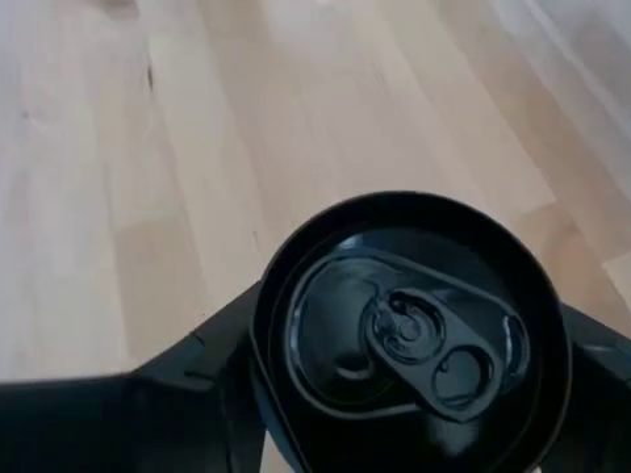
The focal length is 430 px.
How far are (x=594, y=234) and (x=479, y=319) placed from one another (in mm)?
242

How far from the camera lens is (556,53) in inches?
13.23

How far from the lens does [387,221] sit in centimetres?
8.7

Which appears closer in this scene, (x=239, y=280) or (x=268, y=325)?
(x=268, y=325)

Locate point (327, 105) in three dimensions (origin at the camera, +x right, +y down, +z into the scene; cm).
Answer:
(1.0, -9.6, 31.6)

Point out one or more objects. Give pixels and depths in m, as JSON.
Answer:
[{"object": "black lid", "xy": [412, 330], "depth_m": 0.075}]

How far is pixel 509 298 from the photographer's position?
0.08 m

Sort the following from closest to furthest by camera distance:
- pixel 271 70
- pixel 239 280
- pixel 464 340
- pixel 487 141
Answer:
pixel 464 340
pixel 239 280
pixel 487 141
pixel 271 70

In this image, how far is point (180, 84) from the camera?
0.33m

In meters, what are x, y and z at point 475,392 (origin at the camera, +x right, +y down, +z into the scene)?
(0.028, 0.027, 0.072)

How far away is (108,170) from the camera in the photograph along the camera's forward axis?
0.968 feet

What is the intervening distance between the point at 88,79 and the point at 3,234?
13.1 centimetres

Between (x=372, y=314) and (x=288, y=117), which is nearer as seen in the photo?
(x=372, y=314)

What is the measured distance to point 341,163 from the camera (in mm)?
293

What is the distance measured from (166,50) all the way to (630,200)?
35.9cm

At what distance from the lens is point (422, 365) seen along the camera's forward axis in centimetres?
7.1

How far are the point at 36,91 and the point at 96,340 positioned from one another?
0.660 feet

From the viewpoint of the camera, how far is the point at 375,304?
0.08 m
